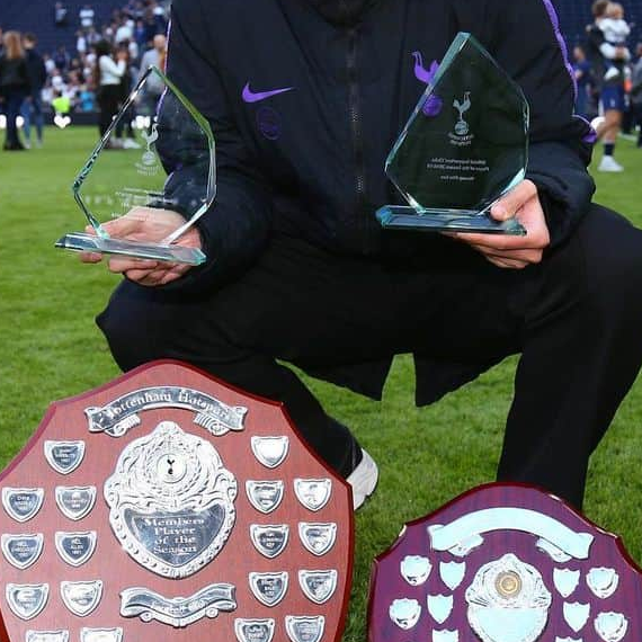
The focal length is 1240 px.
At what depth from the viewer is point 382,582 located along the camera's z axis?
1585 mm

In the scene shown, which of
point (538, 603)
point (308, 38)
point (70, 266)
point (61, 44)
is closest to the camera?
point (538, 603)

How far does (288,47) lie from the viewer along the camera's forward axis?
1.95 m

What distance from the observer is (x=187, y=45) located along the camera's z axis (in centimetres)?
209

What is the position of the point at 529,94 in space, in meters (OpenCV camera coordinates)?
(0.33, -0.36, 1.94)

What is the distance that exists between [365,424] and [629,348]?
4.50ft

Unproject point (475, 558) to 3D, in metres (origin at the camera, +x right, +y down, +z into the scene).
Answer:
(0.20, 0.30, 1.57)

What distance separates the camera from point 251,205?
198cm

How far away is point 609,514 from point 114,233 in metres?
1.23

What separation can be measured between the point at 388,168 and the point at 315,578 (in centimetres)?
58

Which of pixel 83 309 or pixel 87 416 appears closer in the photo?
pixel 87 416

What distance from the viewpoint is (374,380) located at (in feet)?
7.46

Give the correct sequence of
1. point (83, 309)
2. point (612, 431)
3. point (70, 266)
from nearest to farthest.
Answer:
point (612, 431), point (83, 309), point (70, 266)

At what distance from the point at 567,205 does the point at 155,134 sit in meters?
0.62

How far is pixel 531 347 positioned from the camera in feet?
6.26

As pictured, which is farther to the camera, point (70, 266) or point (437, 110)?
point (70, 266)

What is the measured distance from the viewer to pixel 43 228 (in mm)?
7023

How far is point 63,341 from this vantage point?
4143 millimetres

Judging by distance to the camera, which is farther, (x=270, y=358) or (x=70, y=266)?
(x=70, y=266)

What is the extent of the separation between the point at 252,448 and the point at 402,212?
1.26 ft

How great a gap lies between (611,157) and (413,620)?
976 centimetres

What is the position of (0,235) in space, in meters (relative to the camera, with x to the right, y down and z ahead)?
(-1.73, -0.46, 6.74)

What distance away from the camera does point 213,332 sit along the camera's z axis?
2.02 m
